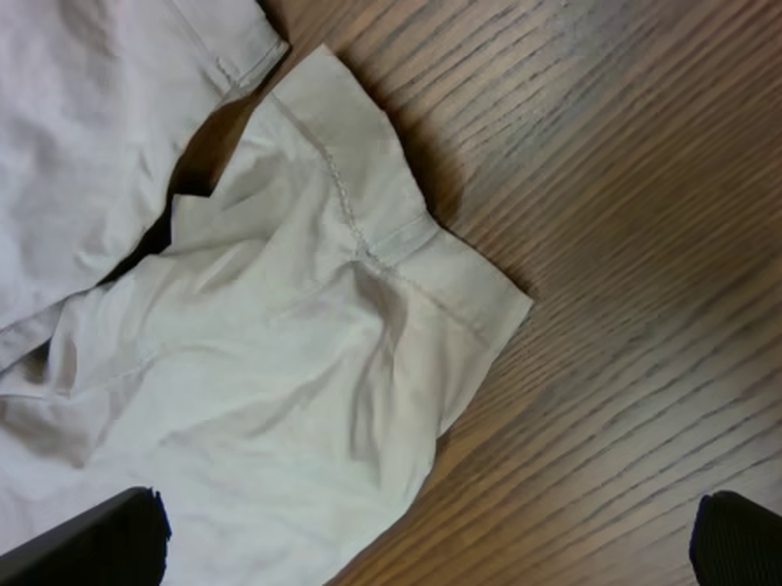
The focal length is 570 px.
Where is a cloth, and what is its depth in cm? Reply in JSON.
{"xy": [252, 382], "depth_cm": 25.7}
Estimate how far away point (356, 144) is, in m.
0.221
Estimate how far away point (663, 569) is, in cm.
25.5
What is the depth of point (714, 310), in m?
0.215
